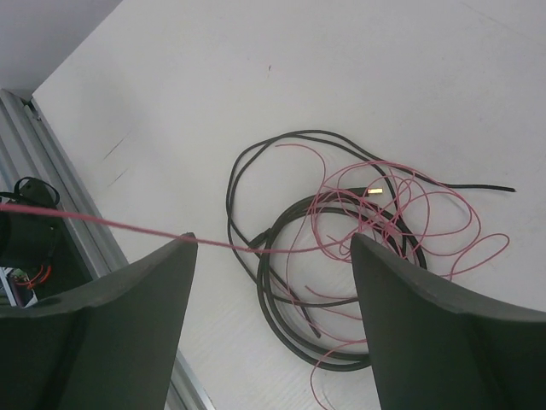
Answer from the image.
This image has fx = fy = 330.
- Camera-wise, pixel (274,46) or pixel (290,269), which is closer?
- pixel (290,269)
- Which one's further back, pixel (294,364) or pixel (514,332)?
- pixel (294,364)
- How far back from the lens is pixel (106,129)?
- 17.7 inches
- Determine whether pixel (417,46) is positioned at a distance of less than 9 inches from the camera. (yes/no)
- no
